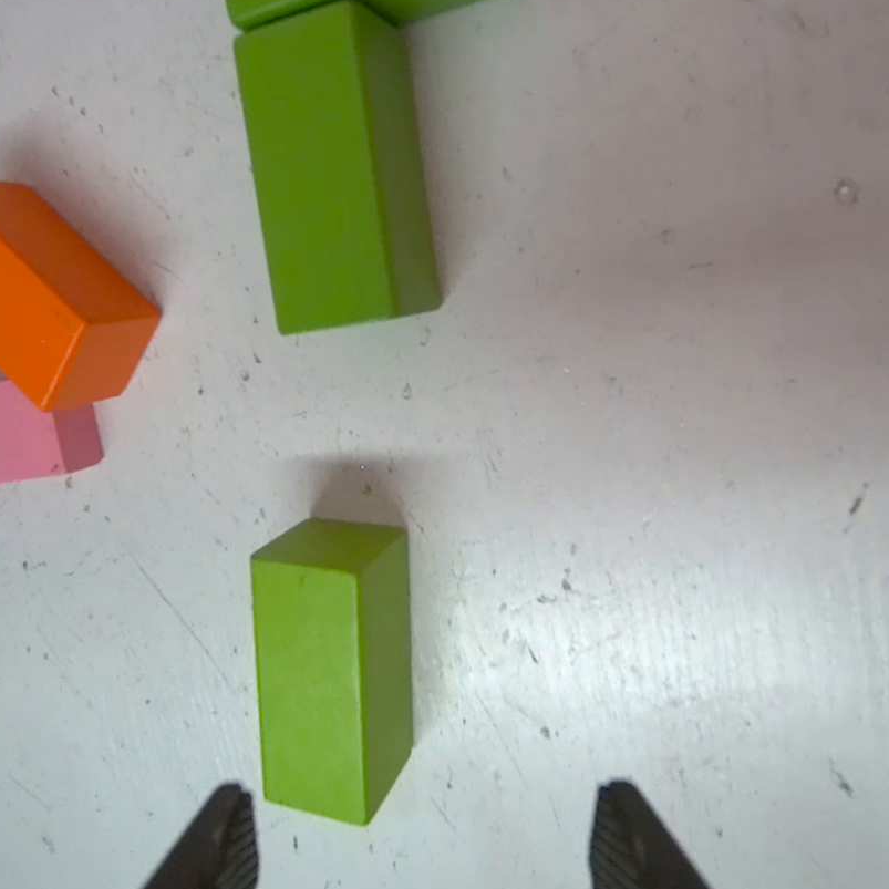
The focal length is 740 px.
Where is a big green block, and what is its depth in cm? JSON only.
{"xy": [322, 65], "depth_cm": 15.3}
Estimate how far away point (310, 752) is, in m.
0.180
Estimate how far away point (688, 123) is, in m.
0.157
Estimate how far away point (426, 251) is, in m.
0.173
